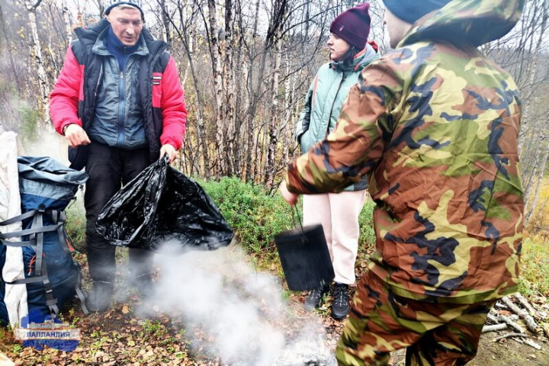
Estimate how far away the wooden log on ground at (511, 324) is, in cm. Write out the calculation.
Opposite edges: (499, 314), (523, 332)
True span: about 26.8 cm
Span in the image = sqrt((523 - 499)^2 + (332 - 314)^2) = 30 px
Focal length: about 310 px
Distance = focal length * true span / span in the image = 310 * 26.8 / 30 = 276.9 cm
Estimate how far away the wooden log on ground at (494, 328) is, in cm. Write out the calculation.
Opposite edges: (482, 329), (507, 326)
True span: about 22.5 cm
Span in the image = sqrt((507 - 482)^2 + (329 - 326)^2) = 25 px
Distance = focal length * true span / span in the image = 310 * 22.5 / 25 = 279.0 cm
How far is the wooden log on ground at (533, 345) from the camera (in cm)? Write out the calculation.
Opposite edges: (523, 339), (541, 348)
True span: about 16.8 cm
Span in the image = sqrt((541 - 523)^2 + (348 - 339)^2) = 20 px
Distance = focal length * true span / span in the image = 310 * 16.8 / 20 = 260.4 cm
